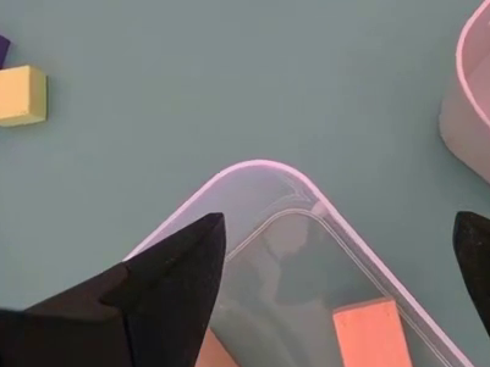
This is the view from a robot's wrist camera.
On which side of the yellow cube seen at (17, 87), right or left as the camera sees it, should a brace go so it doesn't tip when the gripper pushes it sideways?
(A) left
(B) right
=> (A)
With col = 1 - int(2 * x / width), which index would the yellow cube seen at (17, 87) get, column 0 or column 1?
(A) column 0
(B) column 1
=> (B)
